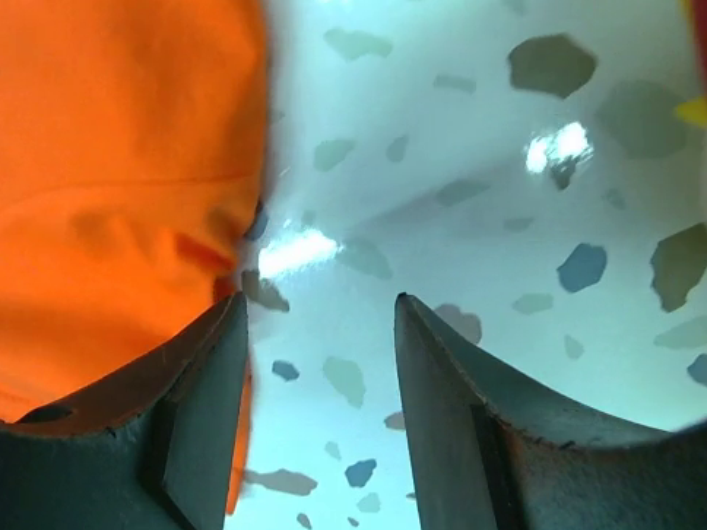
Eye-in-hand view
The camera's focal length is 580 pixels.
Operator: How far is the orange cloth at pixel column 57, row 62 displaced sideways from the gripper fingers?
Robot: Left 2.9in
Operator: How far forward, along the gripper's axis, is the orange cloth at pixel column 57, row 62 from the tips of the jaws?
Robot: Roughly 2.4in
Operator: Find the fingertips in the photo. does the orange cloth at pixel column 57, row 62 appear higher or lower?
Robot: Higher
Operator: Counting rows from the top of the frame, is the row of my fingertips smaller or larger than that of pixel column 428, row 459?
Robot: Smaller
